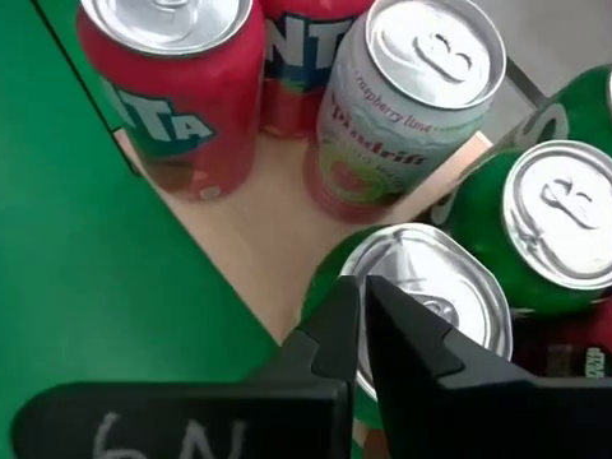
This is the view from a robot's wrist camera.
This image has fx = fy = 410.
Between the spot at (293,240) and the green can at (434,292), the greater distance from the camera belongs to the spot at (293,240).
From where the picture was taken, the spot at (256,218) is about 24.5 centimetres away.
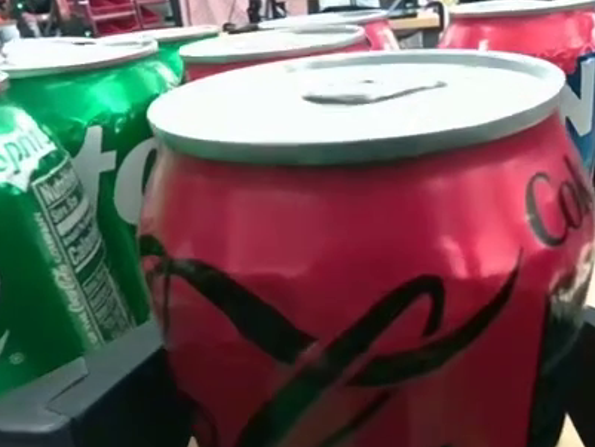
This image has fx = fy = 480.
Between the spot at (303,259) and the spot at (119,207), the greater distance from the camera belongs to the spot at (119,207).
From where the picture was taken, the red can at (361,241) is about 5.4 centimetres away.
